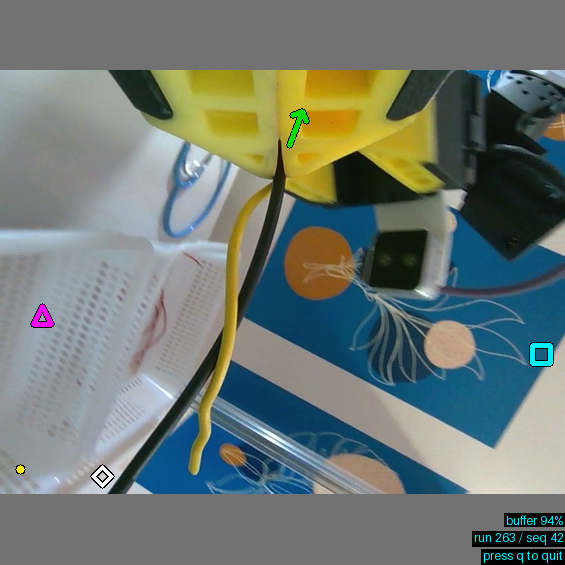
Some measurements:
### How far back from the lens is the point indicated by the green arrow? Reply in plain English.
The camera is 63 millimeters from the point indicated by the green arrow.

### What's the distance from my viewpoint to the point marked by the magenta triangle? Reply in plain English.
Looks like 402 millimeters.

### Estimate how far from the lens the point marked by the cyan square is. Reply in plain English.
The depth is 694 millimeters.

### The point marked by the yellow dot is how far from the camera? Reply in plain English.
Its depth is about 416 millimeters.

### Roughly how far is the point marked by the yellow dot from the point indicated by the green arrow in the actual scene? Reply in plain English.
Straight line: 543 millimeters.

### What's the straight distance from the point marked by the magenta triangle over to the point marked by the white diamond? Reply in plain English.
The distance is about 314 millimeters.

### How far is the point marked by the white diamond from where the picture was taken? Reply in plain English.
That's 554 millimeters.

